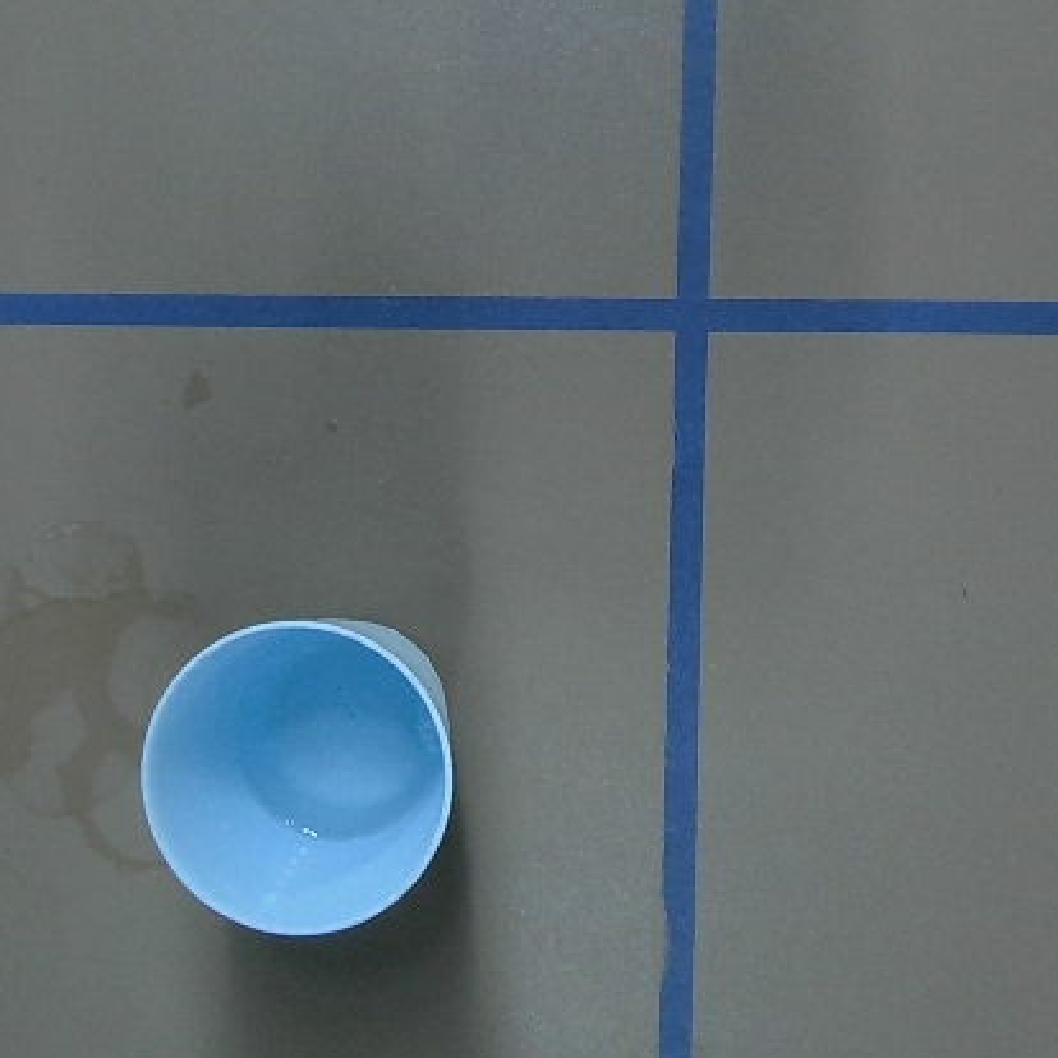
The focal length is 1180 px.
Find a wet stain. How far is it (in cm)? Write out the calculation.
Pixel: (1, 673)
Opposite edges: (15, 794), (55, 532)
Size in pixels = sqrt((55 - 15)^2 + (794 - 532)^2) = 265 px
Real size ≈ 8.6 cm
Depth = focal length * real size / size in pixels = 1180 * 8.6 / 265 = 38.3 cm
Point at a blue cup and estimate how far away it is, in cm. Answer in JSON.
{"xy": [295, 762], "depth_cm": 36.3}
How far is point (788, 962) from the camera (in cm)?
36.2
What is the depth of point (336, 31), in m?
0.372
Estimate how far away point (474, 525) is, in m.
0.369
